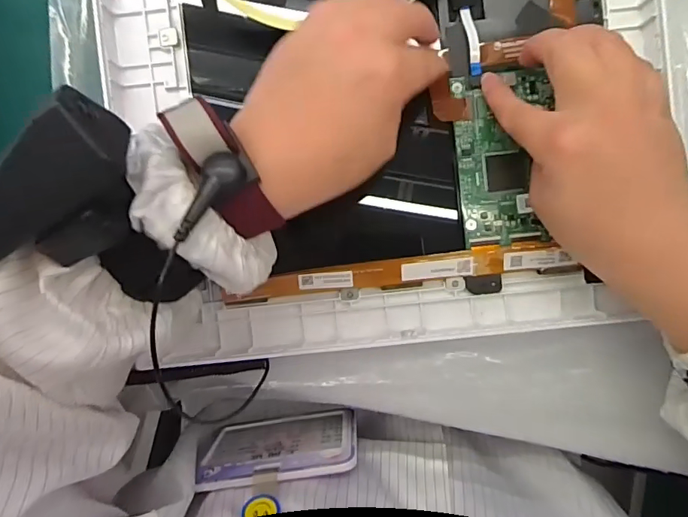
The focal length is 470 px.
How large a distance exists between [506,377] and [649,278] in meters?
0.100

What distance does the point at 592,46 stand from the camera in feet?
0.692

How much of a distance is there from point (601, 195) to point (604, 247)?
0.078 feet

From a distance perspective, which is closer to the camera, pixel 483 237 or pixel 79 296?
pixel 79 296

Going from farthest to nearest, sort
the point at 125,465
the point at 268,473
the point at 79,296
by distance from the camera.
the point at 125,465 > the point at 268,473 > the point at 79,296

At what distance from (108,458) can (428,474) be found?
0.559 feet

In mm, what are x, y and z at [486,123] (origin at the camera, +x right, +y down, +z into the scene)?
(79, -74, 261)

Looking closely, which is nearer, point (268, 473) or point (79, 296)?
point (79, 296)

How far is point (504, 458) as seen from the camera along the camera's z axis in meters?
0.306

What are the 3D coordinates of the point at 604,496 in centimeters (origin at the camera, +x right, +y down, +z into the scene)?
(15.3, 13.9, 27.6)

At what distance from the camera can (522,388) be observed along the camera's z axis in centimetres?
27.7

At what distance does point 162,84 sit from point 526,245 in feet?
0.744

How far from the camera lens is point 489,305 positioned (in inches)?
10.76

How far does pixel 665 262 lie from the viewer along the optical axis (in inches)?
7.92

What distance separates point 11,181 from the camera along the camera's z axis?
162 millimetres

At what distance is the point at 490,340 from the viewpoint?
10.35 inches

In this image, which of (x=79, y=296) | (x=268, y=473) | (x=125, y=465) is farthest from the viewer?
(x=125, y=465)

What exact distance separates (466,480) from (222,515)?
0.137 metres

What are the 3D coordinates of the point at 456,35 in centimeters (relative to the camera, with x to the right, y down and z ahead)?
(6.2, -12.4, 26.3)

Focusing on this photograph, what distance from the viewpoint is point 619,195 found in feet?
0.649

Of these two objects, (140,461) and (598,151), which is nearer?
(598,151)

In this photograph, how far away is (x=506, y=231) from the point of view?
0.262 metres

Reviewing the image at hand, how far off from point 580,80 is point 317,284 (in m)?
0.162
